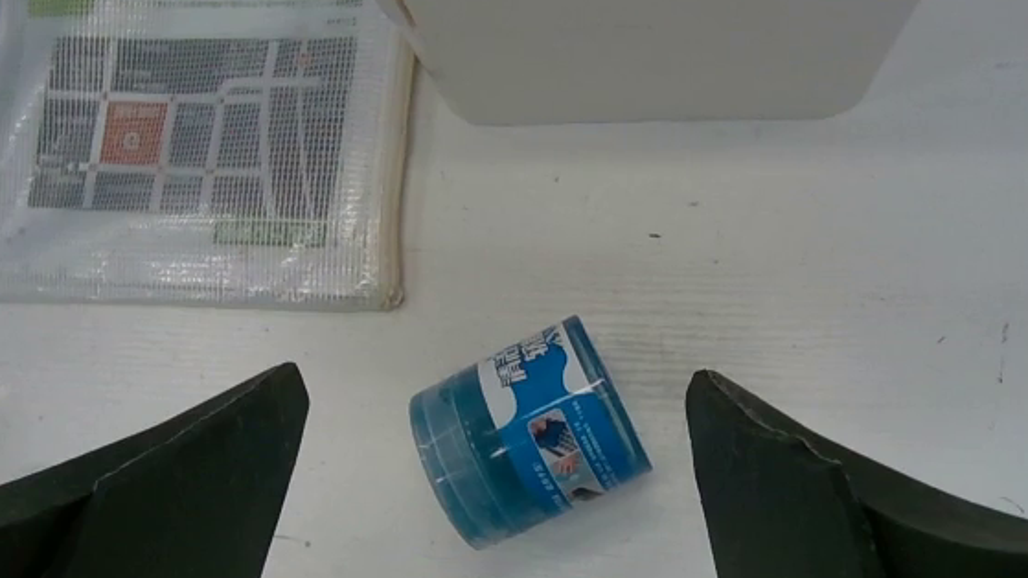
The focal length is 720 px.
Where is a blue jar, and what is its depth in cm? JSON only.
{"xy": [526, 435], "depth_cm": 23.9}
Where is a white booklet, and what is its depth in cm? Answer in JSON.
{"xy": [195, 135], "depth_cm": 35.3}
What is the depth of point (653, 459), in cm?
29.1
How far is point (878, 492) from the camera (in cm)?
8.5
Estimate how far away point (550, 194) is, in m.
0.321
